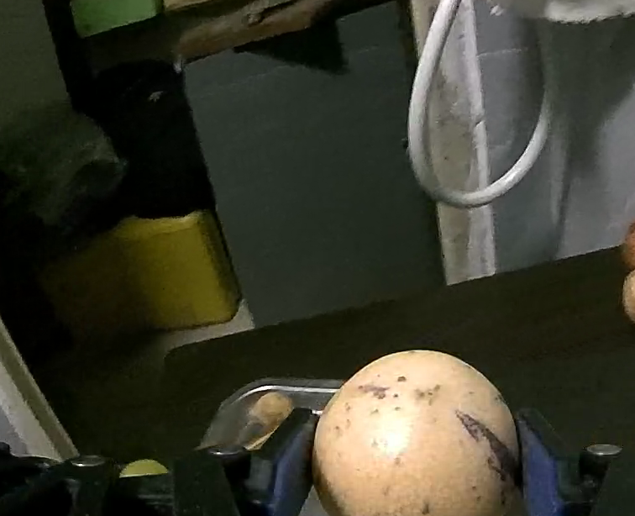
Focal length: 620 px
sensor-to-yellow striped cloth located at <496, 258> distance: can't see any yellow striped cloth
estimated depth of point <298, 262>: 1308 millimeters
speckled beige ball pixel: <415, 456>
